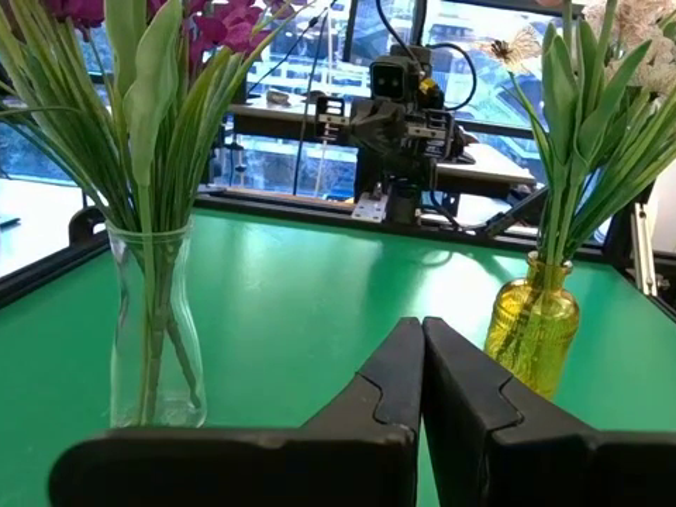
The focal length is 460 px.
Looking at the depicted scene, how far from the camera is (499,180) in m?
1.100

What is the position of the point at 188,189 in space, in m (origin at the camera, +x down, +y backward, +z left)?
(-0.037, -0.275, 0.087)

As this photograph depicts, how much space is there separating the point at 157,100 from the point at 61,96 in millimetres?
62

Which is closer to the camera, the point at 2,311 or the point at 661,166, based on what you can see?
the point at 661,166

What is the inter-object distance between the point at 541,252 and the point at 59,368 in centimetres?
38.3

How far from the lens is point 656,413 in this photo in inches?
15.19

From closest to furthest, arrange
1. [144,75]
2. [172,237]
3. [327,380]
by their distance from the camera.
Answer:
[144,75], [172,237], [327,380]

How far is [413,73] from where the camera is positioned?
0.587m

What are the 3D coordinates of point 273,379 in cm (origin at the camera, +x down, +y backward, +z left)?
(10.7, -39.1, 5.3)

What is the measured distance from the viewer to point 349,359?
427 millimetres

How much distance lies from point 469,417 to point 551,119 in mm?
239

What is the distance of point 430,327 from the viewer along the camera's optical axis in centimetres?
9.6

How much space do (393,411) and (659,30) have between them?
0.289m

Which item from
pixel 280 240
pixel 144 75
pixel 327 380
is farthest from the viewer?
pixel 280 240

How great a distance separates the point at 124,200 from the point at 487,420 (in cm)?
24.8

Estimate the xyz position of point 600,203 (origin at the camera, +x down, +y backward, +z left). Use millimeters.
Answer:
(-32, -276, -168)

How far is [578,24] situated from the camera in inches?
9.20

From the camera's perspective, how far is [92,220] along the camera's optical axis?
0.630 meters

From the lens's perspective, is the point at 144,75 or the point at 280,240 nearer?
the point at 144,75

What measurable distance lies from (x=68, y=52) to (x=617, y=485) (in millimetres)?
274

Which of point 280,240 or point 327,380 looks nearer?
point 327,380

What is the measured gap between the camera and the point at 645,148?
25.5 centimetres

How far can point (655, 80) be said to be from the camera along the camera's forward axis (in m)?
0.243
